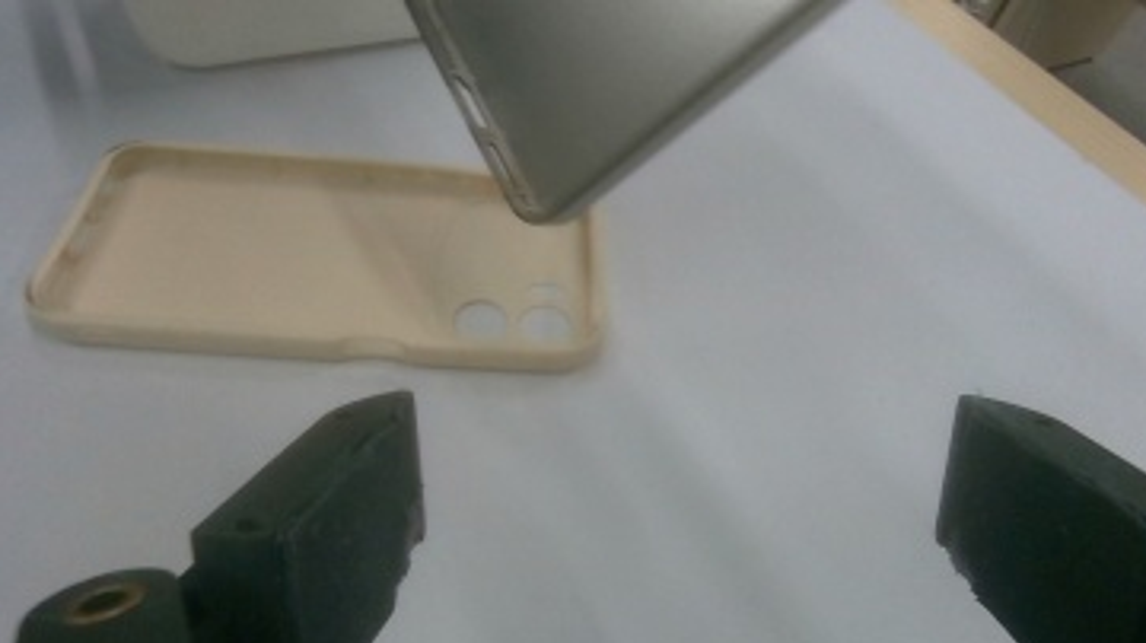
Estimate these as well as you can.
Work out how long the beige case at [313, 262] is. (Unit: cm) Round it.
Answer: Around 17cm, longest side.
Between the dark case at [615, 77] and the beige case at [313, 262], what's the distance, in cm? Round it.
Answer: Approximately 13cm.
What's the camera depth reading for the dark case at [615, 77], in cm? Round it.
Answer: The dark case at [615, 77] sits about 15cm away.
